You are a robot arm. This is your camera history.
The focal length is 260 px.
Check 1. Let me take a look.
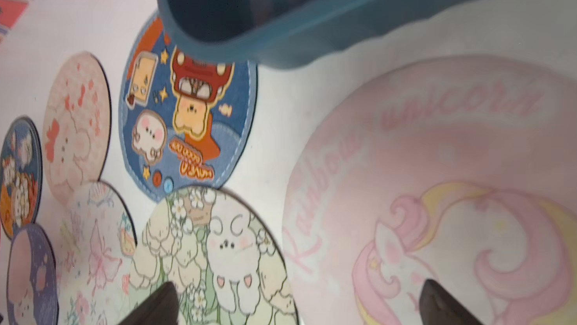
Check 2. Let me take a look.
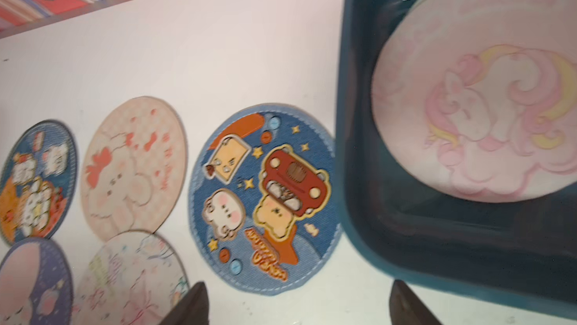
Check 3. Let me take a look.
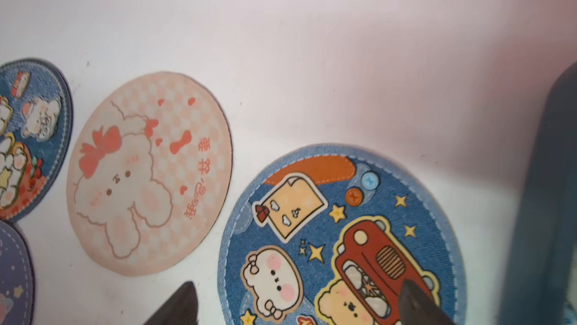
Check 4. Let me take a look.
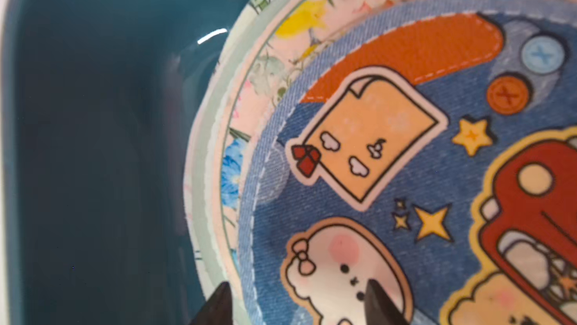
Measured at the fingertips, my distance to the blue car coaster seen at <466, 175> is 7.1 centimeters.
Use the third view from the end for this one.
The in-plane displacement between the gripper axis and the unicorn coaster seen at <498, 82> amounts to 16.1 centimeters right and 3.4 centimeters up.
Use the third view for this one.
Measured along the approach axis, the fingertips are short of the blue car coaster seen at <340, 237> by 9.0 centimeters.
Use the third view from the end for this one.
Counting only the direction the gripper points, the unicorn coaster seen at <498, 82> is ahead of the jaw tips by 15.5 centimeters.
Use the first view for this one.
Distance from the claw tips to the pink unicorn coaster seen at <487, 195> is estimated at 9.7 centimeters.
